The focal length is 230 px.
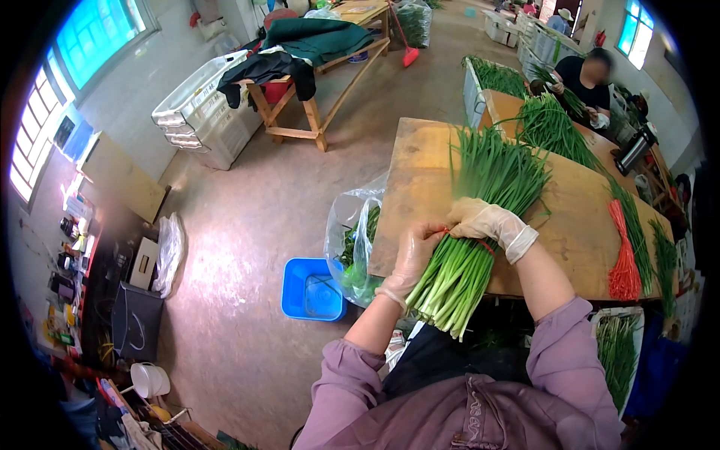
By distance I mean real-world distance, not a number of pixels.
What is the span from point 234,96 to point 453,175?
114.0 cm

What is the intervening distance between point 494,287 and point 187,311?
1.445 meters

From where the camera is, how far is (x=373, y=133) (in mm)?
1414

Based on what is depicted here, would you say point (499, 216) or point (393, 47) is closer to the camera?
point (499, 216)

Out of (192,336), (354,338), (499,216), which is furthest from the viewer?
(192,336)

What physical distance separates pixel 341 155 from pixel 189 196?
1.163 metres

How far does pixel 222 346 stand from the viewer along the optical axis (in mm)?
878

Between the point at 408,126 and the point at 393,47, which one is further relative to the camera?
the point at 393,47

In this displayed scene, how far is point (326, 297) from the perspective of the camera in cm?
96.1

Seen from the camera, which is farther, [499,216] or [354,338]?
[354,338]

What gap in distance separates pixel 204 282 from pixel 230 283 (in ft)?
0.624

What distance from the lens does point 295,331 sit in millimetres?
919

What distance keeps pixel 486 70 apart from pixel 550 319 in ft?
5.360

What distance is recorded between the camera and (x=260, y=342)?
892 millimetres

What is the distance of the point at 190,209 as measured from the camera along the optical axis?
128.8cm

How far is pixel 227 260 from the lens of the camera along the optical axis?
3.587 feet

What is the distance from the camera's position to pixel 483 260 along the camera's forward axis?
1.080ft

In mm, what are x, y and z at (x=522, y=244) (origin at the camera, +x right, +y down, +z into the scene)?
(216, 34, 251)

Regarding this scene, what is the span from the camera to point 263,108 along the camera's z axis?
45.75 inches

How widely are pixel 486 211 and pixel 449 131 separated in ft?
1.186

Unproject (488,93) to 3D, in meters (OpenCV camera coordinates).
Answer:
(0.593, -0.580, 0.833)

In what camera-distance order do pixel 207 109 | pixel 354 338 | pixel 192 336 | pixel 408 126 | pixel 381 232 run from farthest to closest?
pixel 207 109, pixel 192 336, pixel 408 126, pixel 381 232, pixel 354 338

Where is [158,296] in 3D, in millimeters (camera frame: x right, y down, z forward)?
(-1292, 503, 985)
